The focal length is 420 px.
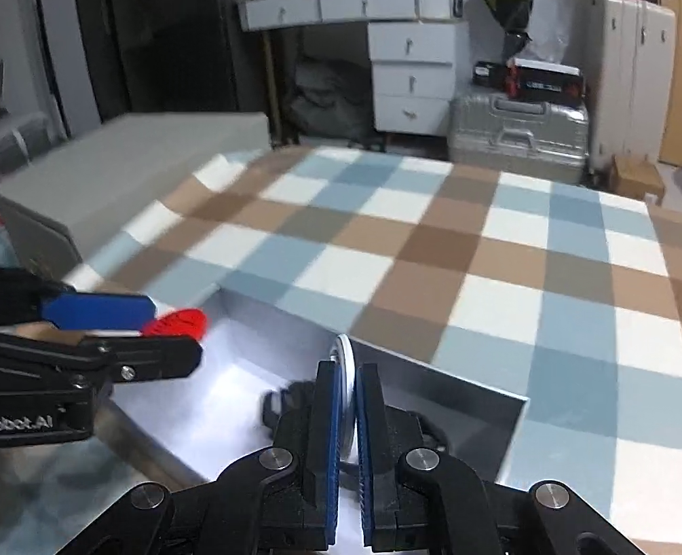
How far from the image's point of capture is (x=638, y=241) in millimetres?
346

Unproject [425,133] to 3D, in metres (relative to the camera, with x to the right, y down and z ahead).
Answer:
(0.342, -0.581, 1.599)

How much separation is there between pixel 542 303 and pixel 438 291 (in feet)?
0.273

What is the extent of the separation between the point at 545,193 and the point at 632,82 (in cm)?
114.7

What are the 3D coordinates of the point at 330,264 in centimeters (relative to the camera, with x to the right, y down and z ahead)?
(-0.9, -1.1, 35.9)

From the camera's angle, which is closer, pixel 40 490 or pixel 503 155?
pixel 40 490

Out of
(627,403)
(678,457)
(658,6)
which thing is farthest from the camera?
(658,6)

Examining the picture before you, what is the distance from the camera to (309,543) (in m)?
0.065

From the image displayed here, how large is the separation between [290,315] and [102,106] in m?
2.926

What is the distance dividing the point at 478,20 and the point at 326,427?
196.1 centimetres

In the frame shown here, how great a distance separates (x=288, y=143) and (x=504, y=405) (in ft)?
6.642

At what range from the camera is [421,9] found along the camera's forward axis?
4.279ft

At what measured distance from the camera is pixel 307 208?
0.442 m

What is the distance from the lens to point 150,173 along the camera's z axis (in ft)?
1.501

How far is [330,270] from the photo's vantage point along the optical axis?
0.351 metres

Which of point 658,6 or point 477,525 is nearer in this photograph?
point 477,525

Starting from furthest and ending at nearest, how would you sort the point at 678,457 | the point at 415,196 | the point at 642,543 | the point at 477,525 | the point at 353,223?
the point at 415,196, the point at 353,223, the point at 678,457, the point at 642,543, the point at 477,525

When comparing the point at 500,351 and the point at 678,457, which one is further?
the point at 500,351

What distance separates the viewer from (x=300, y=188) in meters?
0.485

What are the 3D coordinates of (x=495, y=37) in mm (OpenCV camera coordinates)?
(684, -1068, 1551)

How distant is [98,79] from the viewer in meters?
2.223

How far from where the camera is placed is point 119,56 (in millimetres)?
2039

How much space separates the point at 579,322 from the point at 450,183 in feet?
0.802
